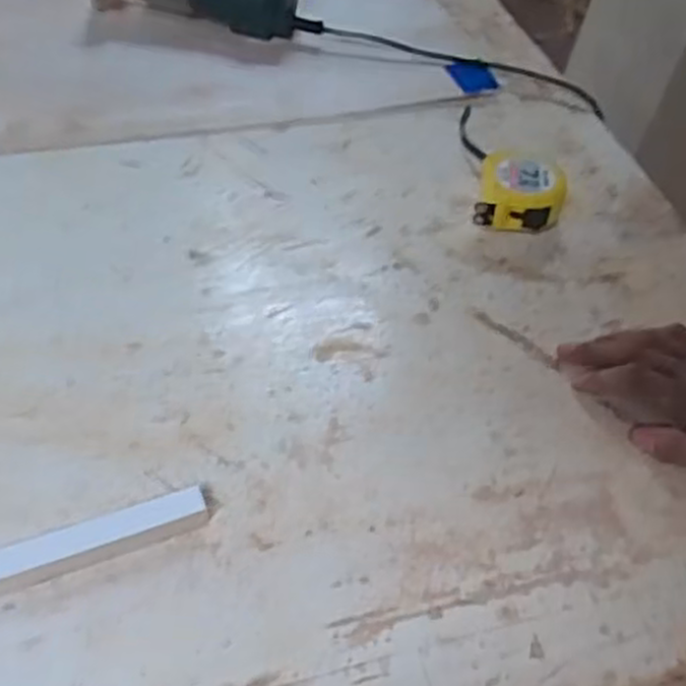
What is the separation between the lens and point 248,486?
505mm

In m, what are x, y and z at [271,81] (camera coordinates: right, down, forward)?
(-0.074, -0.273, 0.837)

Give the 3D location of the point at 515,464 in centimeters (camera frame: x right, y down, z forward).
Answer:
(11.7, 8.3, 53.8)

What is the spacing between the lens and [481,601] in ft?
1.536

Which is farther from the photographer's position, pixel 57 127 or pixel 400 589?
pixel 57 127

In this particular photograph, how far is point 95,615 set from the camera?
0.438 meters

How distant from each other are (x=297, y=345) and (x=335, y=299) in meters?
0.055

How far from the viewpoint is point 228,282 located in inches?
24.77

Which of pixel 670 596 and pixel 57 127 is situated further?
pixel 57 127

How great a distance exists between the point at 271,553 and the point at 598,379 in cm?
26.3

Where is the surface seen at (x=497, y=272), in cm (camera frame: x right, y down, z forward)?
(13.0, -5.9, 66.8)

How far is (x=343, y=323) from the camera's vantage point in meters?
0.606

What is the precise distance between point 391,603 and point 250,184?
15.82 inches

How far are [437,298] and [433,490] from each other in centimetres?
18.2

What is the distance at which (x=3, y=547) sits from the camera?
17.96 inches

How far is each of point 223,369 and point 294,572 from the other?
16.2cm

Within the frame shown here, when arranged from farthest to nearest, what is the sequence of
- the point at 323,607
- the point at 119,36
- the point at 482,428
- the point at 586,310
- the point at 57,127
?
the point at 119,36 → the point at 57,127 → the point at 586,310 → the point at 482,428 → the point at 323,607

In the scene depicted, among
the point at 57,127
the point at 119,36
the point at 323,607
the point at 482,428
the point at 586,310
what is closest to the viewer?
the point at 323,607

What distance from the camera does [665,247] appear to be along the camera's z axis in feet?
2.325

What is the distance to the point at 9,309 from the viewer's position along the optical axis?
0.597m

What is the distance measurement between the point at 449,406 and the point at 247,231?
233 mm

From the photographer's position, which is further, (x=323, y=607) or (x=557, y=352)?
(x=557, y=352)

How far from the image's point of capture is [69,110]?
0.758m
